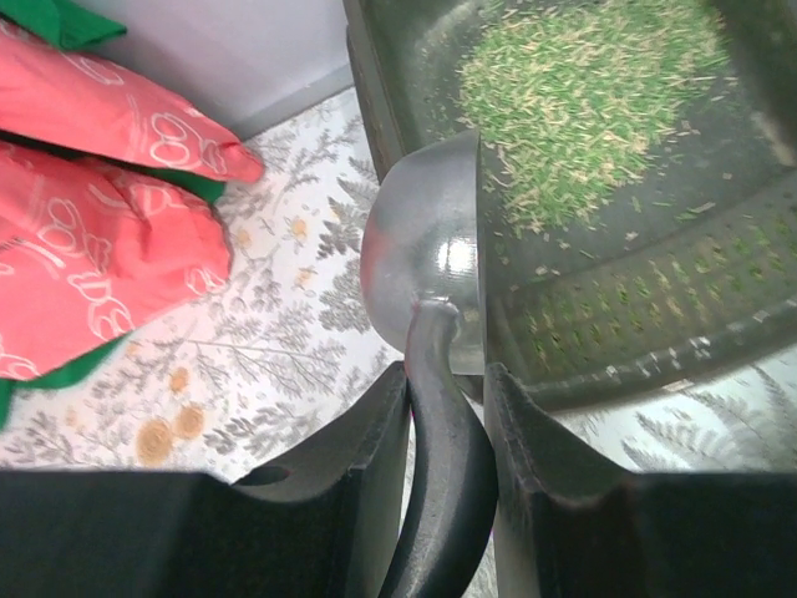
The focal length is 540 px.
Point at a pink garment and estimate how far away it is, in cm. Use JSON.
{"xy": [71, 100], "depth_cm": 30.1}
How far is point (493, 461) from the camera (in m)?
0.11
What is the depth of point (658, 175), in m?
0.35
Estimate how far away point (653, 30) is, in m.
0.37
